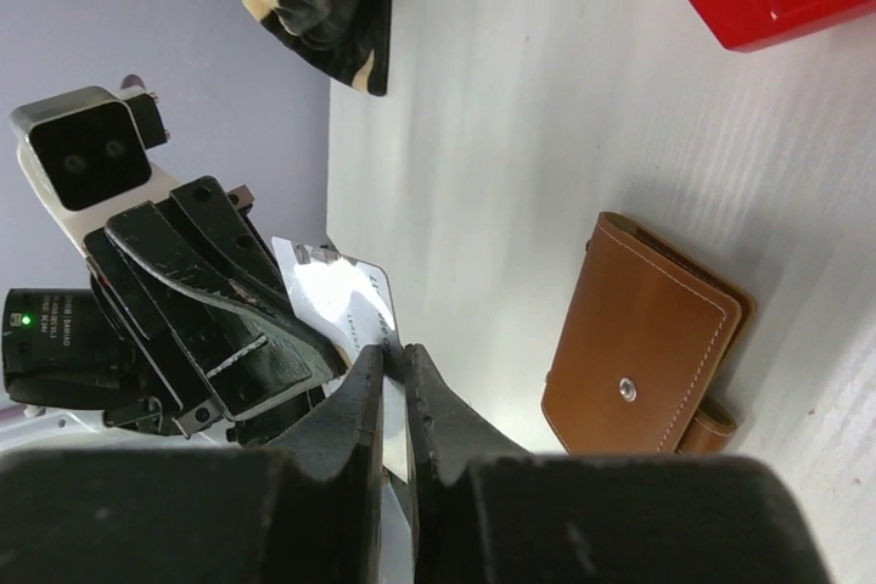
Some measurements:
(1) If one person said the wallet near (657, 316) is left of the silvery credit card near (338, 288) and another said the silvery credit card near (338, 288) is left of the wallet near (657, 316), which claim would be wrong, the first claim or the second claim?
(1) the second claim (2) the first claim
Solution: (2)
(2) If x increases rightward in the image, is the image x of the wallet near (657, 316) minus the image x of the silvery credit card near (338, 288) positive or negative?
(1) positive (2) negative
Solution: (1)
